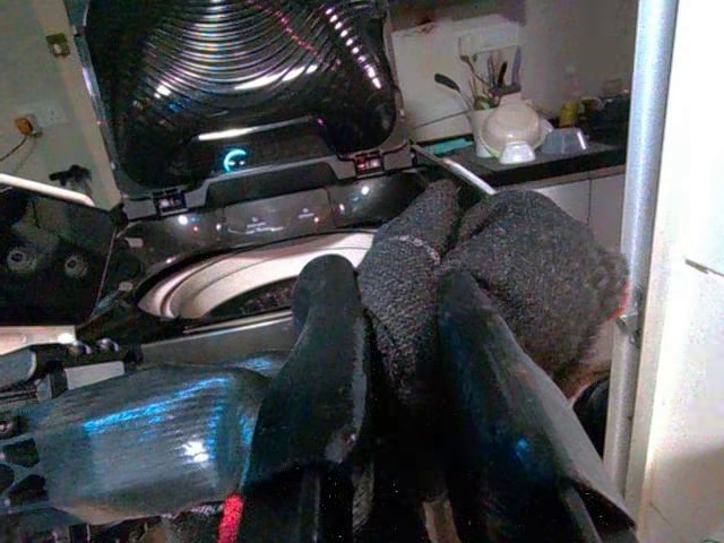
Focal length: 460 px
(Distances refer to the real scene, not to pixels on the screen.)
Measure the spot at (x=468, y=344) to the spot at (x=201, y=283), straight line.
769mm
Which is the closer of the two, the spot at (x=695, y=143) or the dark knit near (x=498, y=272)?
the dark knit near (x=498, y=272)
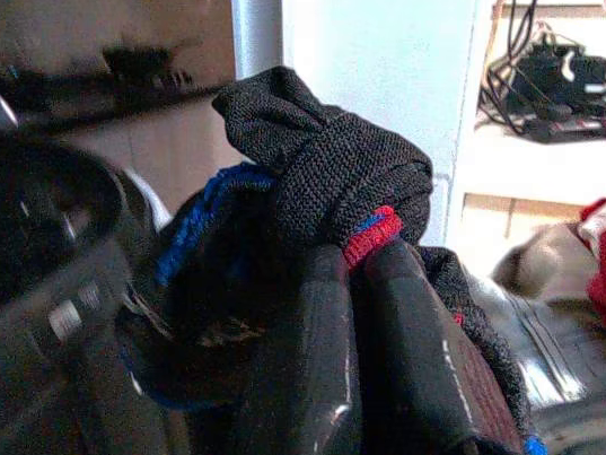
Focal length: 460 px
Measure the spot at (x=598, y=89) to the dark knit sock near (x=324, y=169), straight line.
872mm
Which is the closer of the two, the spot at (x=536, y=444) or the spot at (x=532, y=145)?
the spot at (x=536, y=444)
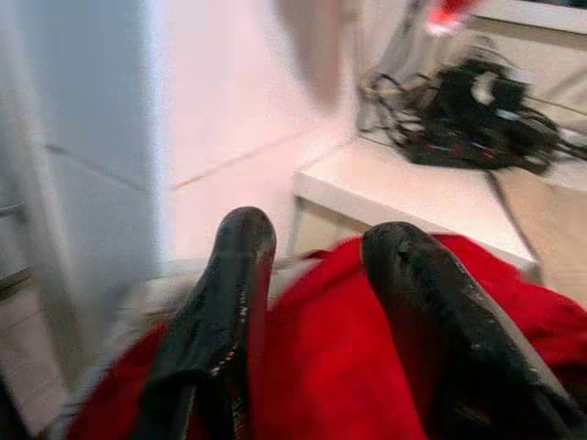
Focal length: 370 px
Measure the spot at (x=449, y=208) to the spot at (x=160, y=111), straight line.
358mm
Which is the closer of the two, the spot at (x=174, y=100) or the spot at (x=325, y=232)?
the spot at (x=174, y=100)
